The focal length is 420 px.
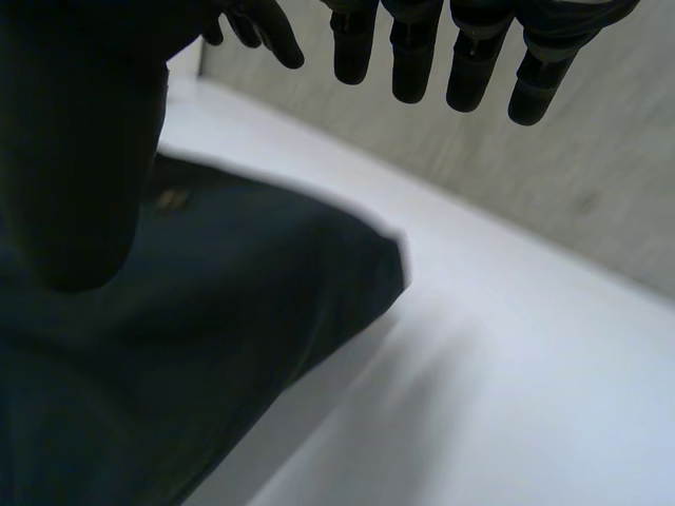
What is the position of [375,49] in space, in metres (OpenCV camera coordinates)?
(0.067, -0.320, 0.659)

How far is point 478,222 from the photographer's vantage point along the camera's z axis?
0.576 m

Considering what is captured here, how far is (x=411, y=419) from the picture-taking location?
23.2cm

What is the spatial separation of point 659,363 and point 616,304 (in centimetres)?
11.0

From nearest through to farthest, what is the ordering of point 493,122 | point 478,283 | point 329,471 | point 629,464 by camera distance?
point 329,471 → point 629,464 → point 478,283 → point 493,122

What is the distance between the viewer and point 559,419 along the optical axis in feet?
0.869

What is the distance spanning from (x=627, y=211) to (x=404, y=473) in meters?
0.489

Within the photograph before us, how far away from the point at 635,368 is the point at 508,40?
430mm

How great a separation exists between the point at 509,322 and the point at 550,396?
8.3cm

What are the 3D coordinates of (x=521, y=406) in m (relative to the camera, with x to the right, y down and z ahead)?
(0.121, 0.101, 0.265)

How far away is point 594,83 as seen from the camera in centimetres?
50.8

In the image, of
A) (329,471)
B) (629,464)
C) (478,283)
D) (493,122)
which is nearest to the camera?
(329,471)

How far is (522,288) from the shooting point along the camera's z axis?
0.428 meters

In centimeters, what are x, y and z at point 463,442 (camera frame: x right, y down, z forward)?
(7.2, 10.7, 22.8)

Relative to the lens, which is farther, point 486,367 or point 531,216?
point 531,216

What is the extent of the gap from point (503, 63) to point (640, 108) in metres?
0.174

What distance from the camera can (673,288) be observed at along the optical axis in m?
0.511

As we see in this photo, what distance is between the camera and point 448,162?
638mm

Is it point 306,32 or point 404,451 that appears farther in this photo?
point 306,32

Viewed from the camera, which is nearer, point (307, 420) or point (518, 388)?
point (307, 420)

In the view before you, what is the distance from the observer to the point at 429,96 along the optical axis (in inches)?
24.71

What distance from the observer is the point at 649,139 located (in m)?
0.490

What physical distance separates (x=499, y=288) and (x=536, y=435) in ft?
0.607
